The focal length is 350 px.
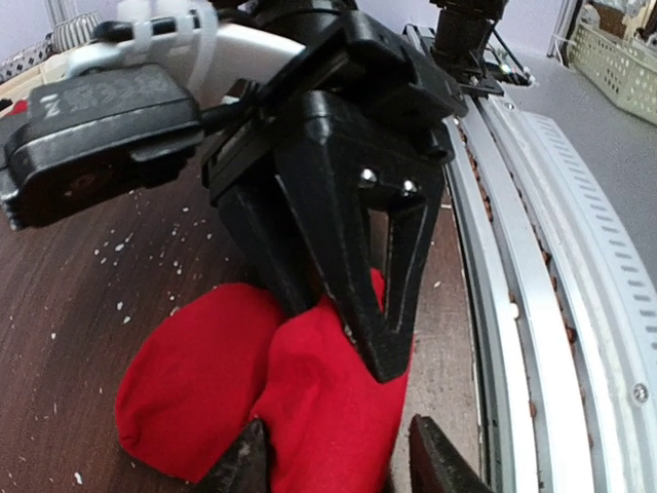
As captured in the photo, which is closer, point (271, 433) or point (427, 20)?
point (271, 433)

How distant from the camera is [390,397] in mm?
101

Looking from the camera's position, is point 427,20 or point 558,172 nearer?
point 558,172

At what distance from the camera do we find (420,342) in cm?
13.9

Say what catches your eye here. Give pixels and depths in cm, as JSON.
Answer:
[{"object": "red sock", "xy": [307, 411], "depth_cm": 8.6}, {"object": "metal rail", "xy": [554, 256], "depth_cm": 17.3}]

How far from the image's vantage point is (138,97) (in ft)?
0.204

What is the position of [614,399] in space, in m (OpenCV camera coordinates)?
(0.128, 0.066, 0.115)

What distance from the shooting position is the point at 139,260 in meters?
0.161

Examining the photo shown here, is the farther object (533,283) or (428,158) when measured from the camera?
(533,283)

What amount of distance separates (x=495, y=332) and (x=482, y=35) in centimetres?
34.1

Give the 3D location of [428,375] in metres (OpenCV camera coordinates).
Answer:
(0.036, 0.048, 0.130)

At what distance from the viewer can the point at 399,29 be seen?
0.520m

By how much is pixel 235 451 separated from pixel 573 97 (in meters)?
0.505

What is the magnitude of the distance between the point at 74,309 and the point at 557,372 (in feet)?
0.768

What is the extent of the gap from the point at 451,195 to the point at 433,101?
123mm

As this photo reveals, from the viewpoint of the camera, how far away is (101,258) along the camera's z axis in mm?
161

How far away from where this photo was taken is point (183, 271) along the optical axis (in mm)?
158

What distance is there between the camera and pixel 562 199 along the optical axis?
20.3cm
